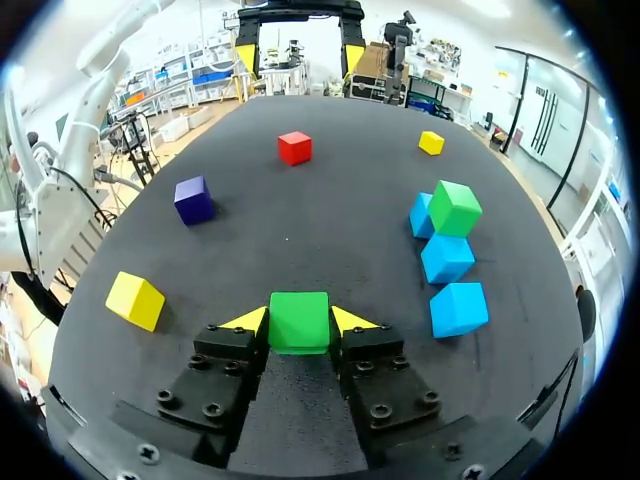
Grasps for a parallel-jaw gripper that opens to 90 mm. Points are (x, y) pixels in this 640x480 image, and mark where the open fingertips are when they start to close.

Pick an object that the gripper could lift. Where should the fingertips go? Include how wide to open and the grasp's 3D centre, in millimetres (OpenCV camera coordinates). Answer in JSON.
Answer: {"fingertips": [[416, 189], [475, 267]], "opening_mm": 89, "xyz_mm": [111, -8, 143]}

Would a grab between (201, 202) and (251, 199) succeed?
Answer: No

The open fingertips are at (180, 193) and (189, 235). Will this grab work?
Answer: Yes

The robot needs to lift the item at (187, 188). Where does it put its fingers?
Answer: [[173, 214], [222, 198]]

